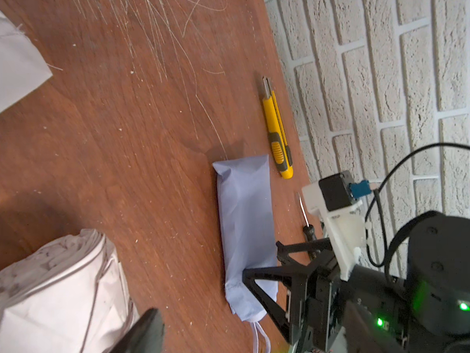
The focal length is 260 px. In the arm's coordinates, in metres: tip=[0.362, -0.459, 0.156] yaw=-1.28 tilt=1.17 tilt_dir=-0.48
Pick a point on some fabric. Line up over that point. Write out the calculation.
Fabric: at (46, 318)
Spot straight below the gripper: (113, 290)
Error right in the picture ~ -0.029 m
Error up in the picture ~ -0.007 m
Picture right, in the arm's axes = (cos(yaw), sin(yaw)) = (cos(-1.28), sin(-1.28)) = (0.287, -0.958)
Picture up, in the arm's axes = (-sin(yaw), cos(yaw)) = (0.958, 0.287)
Move = error right * picture right + error up * picture up = -0.029 * (0.287, -0.958) + (-0.007) * (0.958, 0.287) = (-0.015, 0.026) m
New position = tip + move = (0.362, -0.459) + (-0.015, 0.026) = (0.347, -0.433) m
Length of the move = sqrt((-0.015)**2 + 0.026**2) = 0.030 m
Lined up before the move (within 0.02 m)? 0.030 >= 0.02, so no
